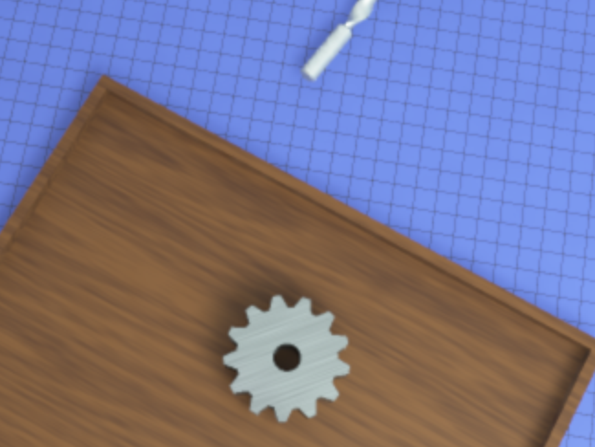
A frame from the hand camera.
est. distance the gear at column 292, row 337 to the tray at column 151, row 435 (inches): 3
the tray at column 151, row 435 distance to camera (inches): 16
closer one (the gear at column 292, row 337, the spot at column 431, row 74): gear at column 292, row 337
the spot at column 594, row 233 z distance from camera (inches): 17
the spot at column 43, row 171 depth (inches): 17
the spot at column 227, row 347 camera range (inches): 16
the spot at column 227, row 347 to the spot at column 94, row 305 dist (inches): 3
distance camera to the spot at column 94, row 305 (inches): 16
